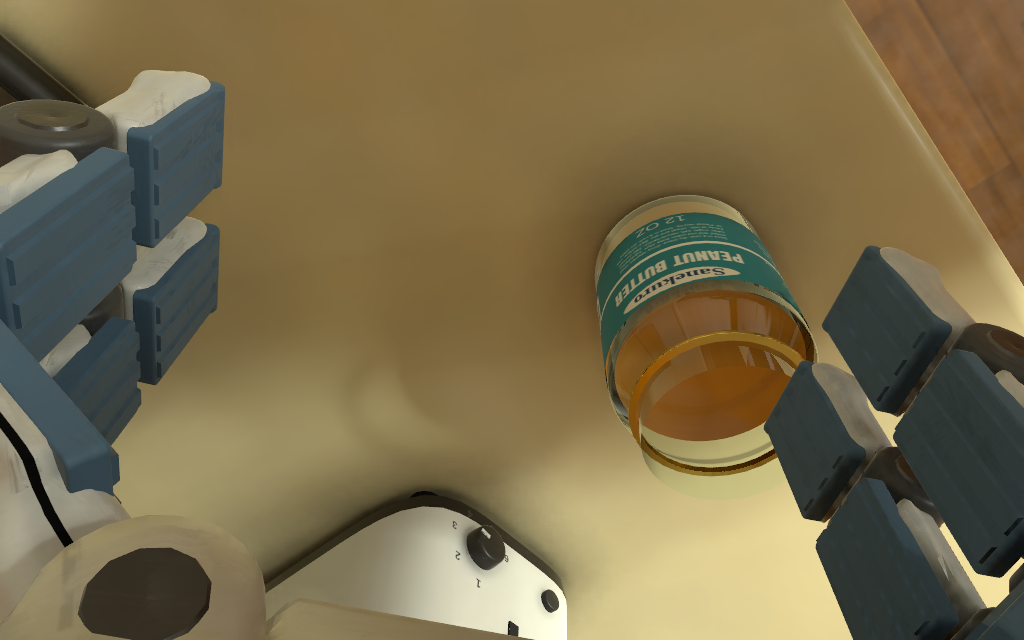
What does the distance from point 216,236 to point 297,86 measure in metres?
0.202

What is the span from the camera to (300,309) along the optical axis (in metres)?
0.385

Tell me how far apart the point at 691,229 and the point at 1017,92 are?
1205 millimetres

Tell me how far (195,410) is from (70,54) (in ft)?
0.642

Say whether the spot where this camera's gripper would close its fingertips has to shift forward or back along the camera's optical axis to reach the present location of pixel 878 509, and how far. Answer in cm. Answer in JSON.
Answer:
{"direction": "back", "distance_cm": 2.5}

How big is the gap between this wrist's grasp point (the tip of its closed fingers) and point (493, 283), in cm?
22.5

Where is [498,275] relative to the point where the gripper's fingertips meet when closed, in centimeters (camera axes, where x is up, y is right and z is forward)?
(1.3, -1.0, 22.1)

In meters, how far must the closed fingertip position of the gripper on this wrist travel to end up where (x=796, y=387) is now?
0.061

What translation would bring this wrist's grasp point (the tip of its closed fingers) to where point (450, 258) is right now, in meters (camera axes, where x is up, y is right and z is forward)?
(0.021, -0.033, 0.217)

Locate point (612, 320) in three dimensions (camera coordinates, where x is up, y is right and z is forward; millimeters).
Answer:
(0, 40, 298)

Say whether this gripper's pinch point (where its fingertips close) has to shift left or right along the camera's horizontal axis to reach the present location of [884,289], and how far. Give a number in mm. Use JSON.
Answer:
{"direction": "right", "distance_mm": 63}

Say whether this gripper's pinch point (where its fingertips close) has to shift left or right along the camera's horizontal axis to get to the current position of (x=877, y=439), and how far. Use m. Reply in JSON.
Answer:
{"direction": "right", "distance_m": 0.064}

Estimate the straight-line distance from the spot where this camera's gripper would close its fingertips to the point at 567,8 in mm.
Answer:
194

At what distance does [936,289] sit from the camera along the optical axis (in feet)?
0.424

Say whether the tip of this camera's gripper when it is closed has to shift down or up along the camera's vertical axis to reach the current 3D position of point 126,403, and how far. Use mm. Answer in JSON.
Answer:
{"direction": "down", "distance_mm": 22}

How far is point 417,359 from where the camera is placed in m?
0.400

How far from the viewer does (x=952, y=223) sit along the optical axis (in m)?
0.347

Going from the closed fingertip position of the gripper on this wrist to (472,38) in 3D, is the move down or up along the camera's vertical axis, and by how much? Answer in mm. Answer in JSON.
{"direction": "up", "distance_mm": 108}

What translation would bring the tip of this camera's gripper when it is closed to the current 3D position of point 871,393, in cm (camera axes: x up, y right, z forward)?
(-2.2, 6.0, -1.7)

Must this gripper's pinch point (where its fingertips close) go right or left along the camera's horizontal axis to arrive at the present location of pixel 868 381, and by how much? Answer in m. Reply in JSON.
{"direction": "right", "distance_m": 0.060}
